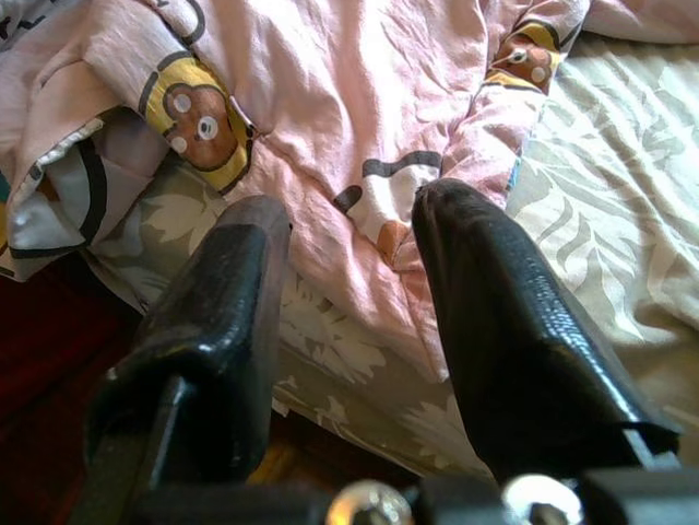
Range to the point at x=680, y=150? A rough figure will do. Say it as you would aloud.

Two hundred ninety-five millimetres.

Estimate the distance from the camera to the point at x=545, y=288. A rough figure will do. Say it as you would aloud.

Sixty-one millimetres.

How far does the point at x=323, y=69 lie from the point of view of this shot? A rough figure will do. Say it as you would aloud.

Two hundred eighty millimetres.

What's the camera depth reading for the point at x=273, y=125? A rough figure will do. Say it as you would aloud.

Two hundred seventy-two millimetres.

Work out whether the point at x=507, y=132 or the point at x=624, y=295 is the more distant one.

The point at x=507, y=132.

